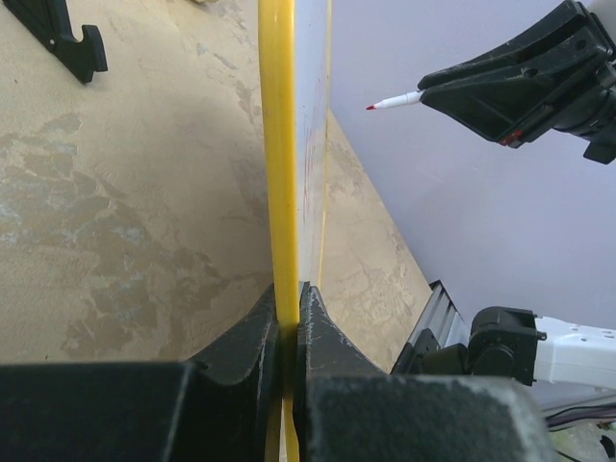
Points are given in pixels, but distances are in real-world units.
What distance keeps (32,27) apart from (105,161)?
10.8 cm

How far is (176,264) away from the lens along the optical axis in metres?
0.278

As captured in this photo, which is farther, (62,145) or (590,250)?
(590,250)

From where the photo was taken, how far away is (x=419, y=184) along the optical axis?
723 millimetres

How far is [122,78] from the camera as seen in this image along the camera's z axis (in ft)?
1.057

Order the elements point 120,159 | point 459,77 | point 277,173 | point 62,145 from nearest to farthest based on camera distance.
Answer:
point 277,173, point 62,145, point 120,159, point 459,77

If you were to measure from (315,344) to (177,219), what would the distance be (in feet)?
0.769

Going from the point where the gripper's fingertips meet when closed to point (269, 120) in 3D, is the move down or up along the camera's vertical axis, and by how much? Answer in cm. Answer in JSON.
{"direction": "up", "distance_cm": 4.7}

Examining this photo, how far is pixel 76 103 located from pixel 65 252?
0.403ft

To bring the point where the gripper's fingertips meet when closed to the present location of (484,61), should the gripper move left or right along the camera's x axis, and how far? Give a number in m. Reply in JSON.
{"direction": "right", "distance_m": 0.144}

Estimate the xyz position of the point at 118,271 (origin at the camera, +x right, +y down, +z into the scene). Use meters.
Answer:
(-0.126, 0.024, 0.240)

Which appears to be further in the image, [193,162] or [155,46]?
[155,46]

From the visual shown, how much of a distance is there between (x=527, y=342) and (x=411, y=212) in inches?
15.20

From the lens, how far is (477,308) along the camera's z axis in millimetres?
730

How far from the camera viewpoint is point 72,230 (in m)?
0.228

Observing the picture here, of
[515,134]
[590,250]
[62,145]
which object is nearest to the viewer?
[62,145]

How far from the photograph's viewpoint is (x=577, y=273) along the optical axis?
64.3 cm

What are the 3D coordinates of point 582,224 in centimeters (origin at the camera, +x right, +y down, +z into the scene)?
(45.1, -1.6, 62.2)

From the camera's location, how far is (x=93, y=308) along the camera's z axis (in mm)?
217

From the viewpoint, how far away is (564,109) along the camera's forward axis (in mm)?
301

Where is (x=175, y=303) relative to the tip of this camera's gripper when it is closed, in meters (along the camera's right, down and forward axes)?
(-0.089, 0.024, 0.114)

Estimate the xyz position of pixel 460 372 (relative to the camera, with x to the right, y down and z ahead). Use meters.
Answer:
(0.170, 0.160, 0.433)

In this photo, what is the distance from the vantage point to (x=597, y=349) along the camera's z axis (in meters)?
0.375

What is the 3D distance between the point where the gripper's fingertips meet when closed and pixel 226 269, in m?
0.180

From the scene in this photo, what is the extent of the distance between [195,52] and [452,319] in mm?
610

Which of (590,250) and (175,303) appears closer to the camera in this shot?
(175,303)

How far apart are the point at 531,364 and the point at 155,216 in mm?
394
